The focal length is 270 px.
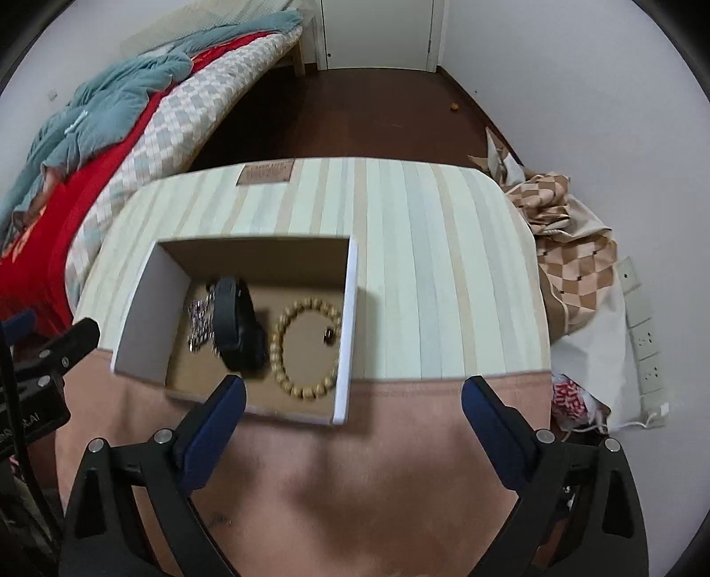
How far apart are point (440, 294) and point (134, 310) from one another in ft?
0.89

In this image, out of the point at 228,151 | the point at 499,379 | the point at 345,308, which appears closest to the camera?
the point at 345,308

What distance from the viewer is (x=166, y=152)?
0.40m

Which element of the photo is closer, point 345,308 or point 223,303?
point 345,308

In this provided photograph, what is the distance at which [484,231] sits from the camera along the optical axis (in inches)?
10.69

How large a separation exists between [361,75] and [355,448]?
87.18 inches

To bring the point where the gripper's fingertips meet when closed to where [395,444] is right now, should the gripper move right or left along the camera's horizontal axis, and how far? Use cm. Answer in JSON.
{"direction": "right", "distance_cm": 3.1}

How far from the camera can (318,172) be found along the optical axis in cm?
31.9

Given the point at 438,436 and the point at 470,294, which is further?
the point at 470,294

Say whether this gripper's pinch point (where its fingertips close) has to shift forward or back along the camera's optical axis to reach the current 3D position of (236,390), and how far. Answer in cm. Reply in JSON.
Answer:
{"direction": "back", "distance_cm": 3.5}

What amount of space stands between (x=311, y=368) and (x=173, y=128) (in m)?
0.61

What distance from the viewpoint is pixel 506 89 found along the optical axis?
0.85m

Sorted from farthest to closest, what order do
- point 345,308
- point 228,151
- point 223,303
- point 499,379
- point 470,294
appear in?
point 228,151 → point 470,294 → point 499,379 → point 223,303 → point 345,308

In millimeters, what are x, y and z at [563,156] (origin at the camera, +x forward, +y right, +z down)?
(636, 730, -506)

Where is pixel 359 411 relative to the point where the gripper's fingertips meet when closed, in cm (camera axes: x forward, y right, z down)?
(7.5, 0.4, 5.0)

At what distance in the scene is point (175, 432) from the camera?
0.06m

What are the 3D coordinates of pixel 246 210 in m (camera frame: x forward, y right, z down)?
(0.296, -0.128, -0.109)

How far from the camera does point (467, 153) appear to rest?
3.440 ft

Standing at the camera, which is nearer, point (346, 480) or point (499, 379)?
point (346, 480)

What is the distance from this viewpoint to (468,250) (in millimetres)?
264

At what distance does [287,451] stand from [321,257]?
15.7cm

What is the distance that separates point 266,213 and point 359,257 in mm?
124

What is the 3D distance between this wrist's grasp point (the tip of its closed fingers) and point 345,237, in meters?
0.10

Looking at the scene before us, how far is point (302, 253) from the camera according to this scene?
8.09 inches

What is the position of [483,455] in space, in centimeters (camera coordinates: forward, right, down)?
(18.3, 10.8, 12.8)

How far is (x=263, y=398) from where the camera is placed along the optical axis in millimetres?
208

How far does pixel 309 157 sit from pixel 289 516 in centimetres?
117.6
